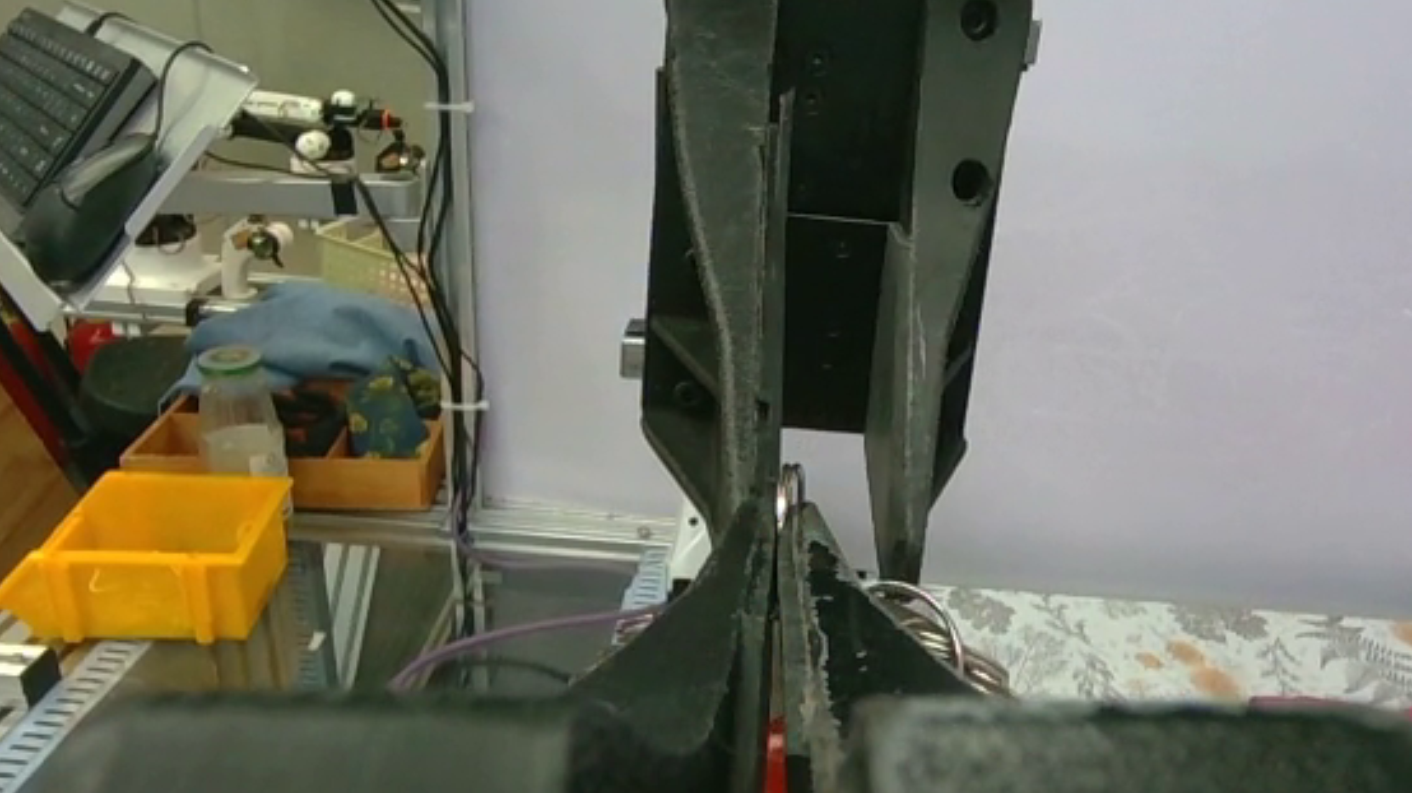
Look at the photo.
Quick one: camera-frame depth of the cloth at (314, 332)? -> 1.039 meters.
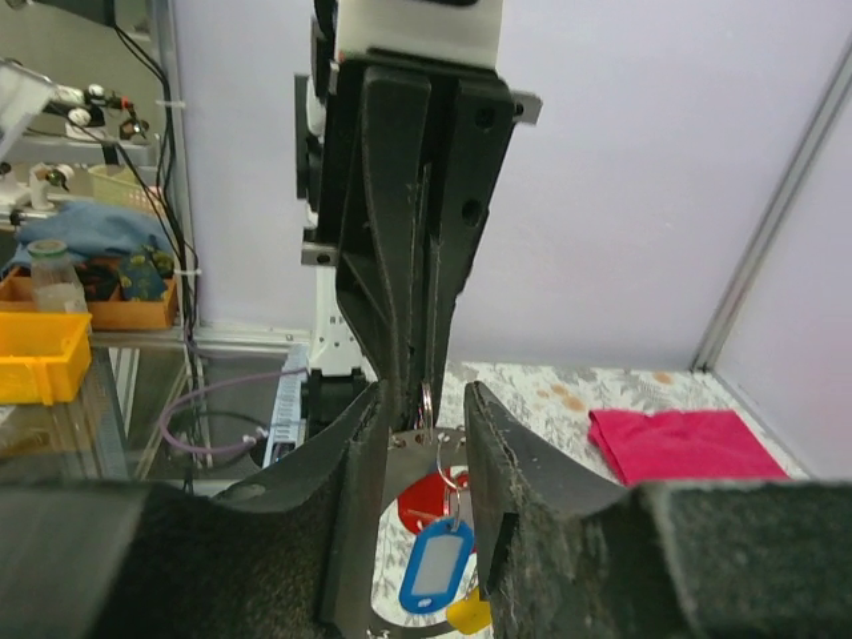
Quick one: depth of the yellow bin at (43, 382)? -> 0.673 meters.
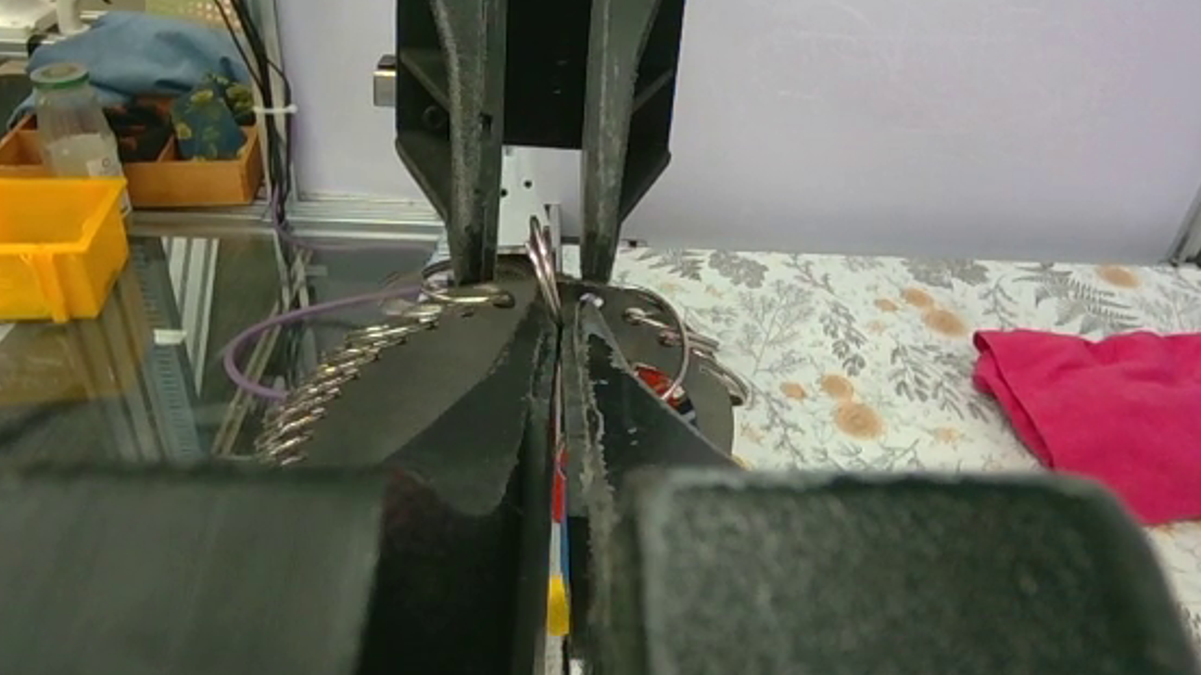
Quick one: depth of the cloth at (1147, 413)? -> 0.643 meters.
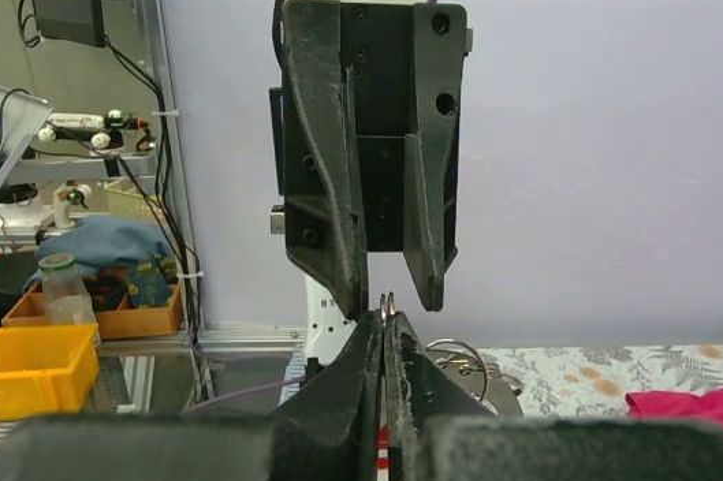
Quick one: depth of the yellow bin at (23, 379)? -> 0.675 meters.
